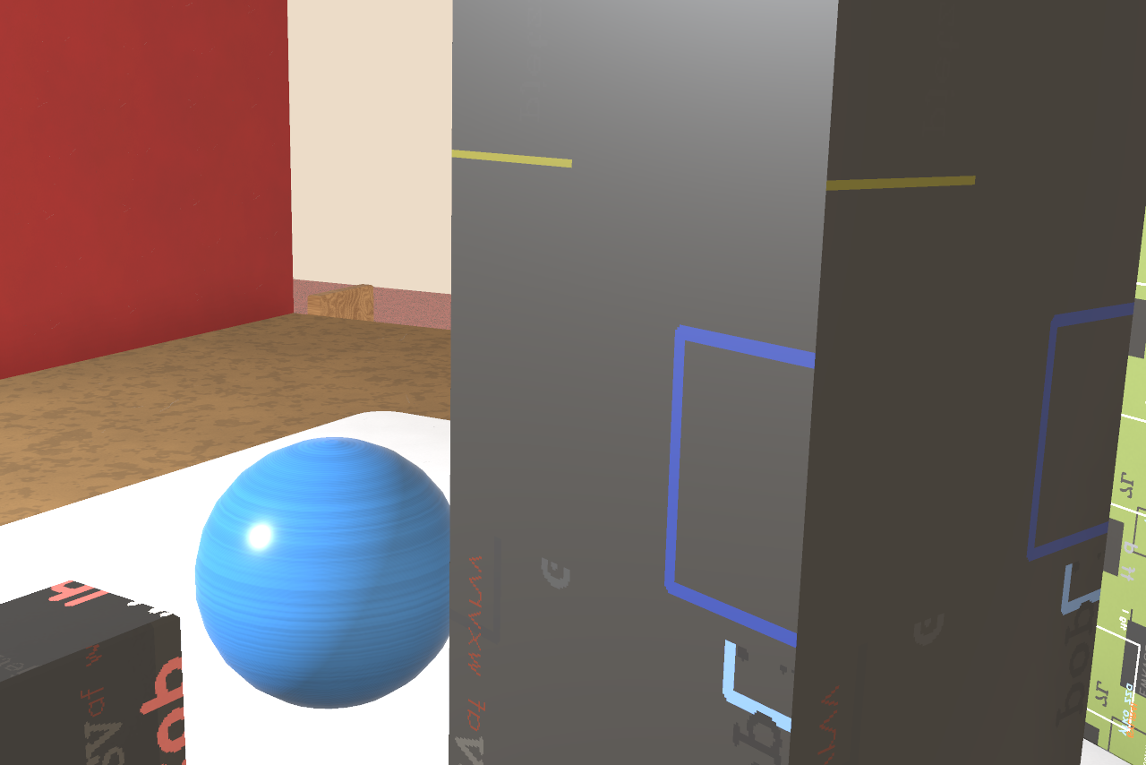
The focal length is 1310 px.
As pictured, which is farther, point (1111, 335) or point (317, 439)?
point (317, 439)

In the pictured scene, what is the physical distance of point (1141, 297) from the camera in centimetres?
31.3

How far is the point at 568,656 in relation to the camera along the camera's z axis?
17.8 cm

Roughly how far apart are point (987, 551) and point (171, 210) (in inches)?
29.84

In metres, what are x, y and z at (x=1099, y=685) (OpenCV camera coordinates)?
(0.134, 0.077, 0.333)

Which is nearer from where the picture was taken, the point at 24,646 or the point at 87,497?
the point at 24,646

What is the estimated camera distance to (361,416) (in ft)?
2.152

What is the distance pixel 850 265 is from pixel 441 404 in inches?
22.13

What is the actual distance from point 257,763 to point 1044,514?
0.212 metres

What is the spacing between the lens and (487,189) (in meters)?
0.180

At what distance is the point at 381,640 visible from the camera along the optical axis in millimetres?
319

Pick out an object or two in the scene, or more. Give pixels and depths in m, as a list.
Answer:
- ball (327, 572): 0.312 m

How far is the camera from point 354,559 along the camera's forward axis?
12.35 inches

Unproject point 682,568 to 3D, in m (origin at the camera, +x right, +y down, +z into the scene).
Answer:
(0.013, 0.022, 0.158)

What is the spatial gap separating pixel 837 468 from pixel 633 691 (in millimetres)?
44

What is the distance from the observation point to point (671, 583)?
0.160 meters

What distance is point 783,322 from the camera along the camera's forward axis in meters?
0.141

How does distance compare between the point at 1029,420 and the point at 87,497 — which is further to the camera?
the point at 87,497
